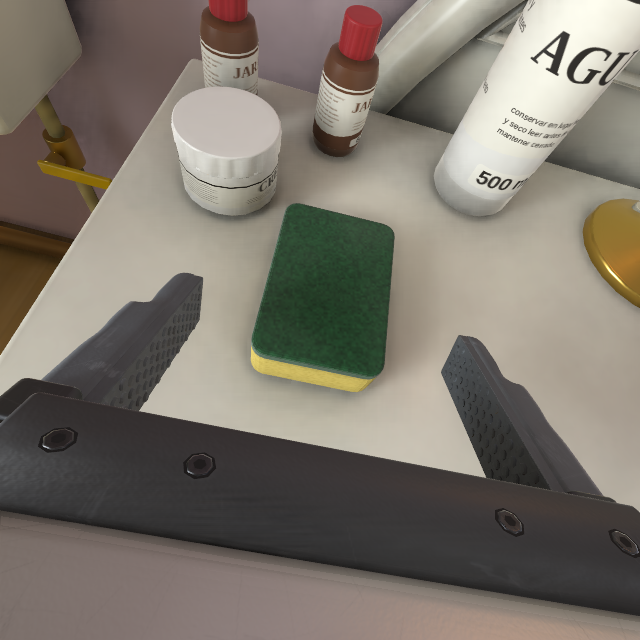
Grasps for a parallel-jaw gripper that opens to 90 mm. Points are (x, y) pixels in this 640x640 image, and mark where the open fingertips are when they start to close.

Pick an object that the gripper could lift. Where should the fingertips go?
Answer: [[247, 286], [395, 318]]

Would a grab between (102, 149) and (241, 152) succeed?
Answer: No

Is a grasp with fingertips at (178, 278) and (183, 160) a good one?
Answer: No

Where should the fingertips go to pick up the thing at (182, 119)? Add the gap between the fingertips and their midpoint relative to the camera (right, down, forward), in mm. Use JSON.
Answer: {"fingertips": [[160, 161], [293, 165]], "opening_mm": 82, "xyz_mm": [-57, -99, 236]}

